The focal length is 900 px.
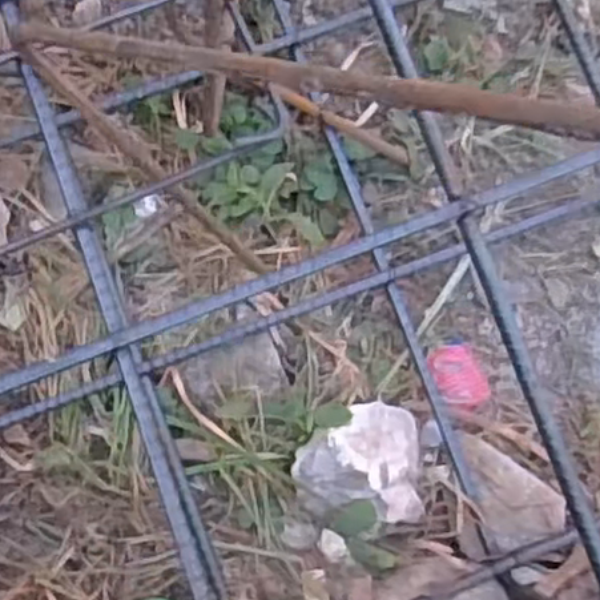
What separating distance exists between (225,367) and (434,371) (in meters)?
0.147

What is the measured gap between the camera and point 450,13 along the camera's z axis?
0.703 metres

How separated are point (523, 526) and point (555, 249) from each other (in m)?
0.193

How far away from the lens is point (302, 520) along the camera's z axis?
586mm

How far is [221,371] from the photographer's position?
0.593 meters

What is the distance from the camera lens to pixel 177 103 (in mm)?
635

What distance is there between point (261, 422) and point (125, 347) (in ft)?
0.639

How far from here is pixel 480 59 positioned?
67.2cm

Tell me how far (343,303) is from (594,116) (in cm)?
40.6

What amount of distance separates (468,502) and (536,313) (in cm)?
14.2

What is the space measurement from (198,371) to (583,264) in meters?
0.279

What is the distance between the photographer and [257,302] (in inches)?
24.47

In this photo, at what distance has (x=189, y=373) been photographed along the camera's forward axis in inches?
23.92

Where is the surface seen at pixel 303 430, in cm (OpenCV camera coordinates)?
(0.2, 8.4, 58.4)

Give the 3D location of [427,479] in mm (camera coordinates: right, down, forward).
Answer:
(85, 121, 615)

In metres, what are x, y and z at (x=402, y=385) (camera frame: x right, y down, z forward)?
(0.070, 0.059, 0.630)

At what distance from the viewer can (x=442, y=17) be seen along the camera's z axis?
700mm

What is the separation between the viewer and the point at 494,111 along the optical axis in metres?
0.251
